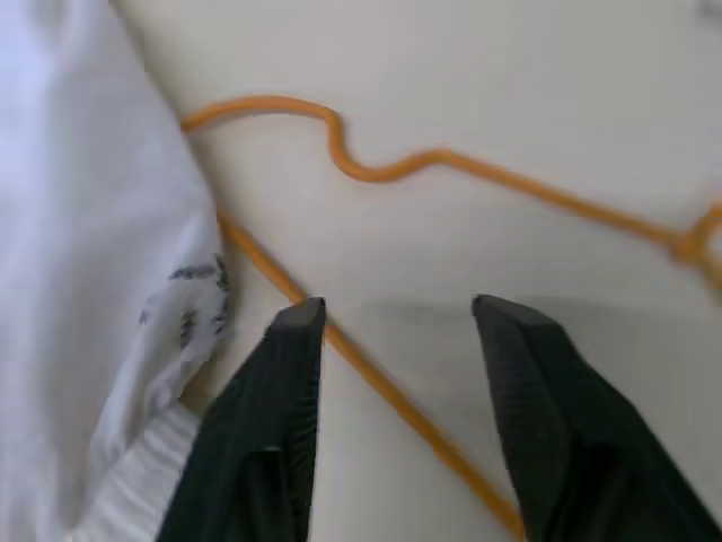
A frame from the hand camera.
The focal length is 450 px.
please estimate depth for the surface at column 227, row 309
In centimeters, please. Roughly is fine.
Depth: 13 centimeters.
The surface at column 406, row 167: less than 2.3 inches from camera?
No
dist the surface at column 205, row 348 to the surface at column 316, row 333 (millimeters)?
Close to 54 millimeters.
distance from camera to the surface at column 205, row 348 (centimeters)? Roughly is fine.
Its depth is about 13 centimeters.
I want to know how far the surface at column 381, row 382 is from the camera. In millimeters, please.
Around 120 millimeters.
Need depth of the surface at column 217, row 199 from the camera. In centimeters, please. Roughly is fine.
Around 14 centimeters.
